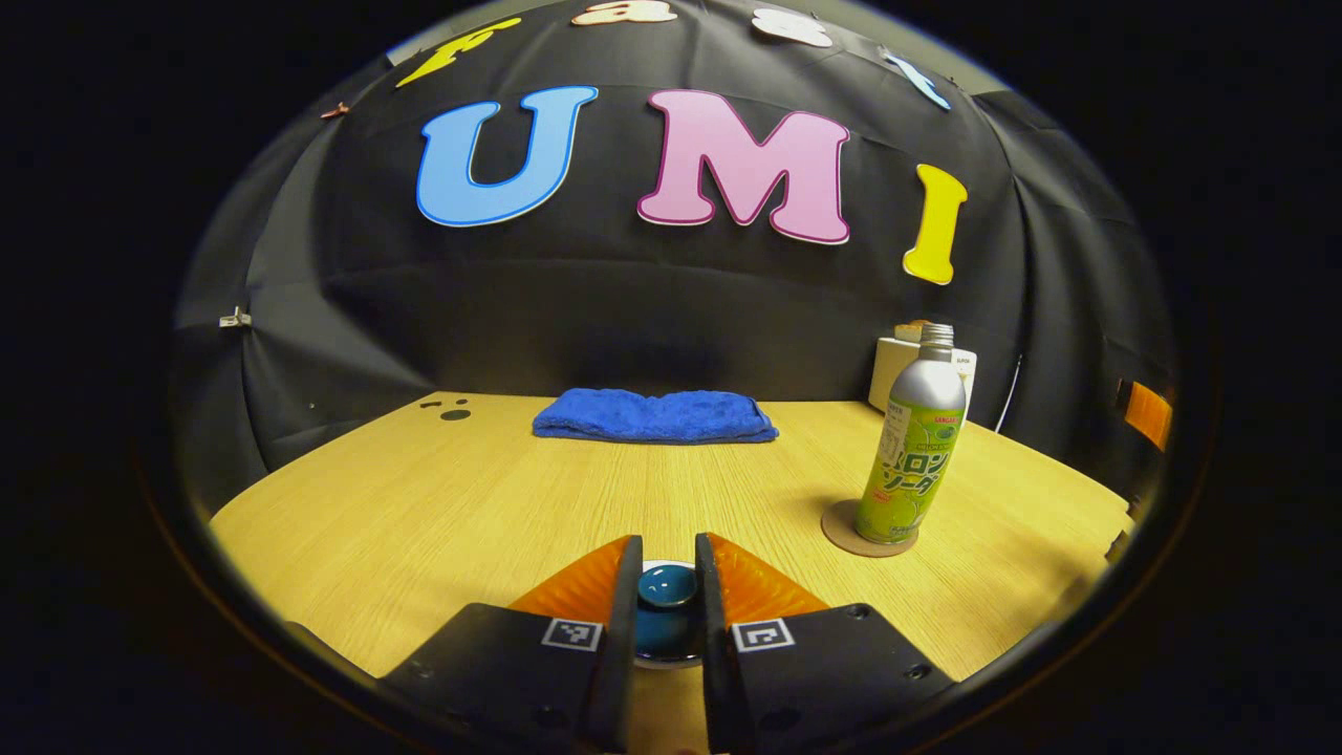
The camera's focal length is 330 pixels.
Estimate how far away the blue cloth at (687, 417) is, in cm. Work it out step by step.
Actual span ≈ 36.0 cm
Edges: (539, 414), (769, 419)
Span in the image = sqrt((769 - 539)^2 + (419 - 414)^2) = 230 px
Depth = focal length * actual span / span in the image = 330 * 36.0 / 230 = 51.7 cm
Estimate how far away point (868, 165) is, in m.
0.423
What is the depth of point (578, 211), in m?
0.463
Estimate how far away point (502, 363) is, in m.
0.579
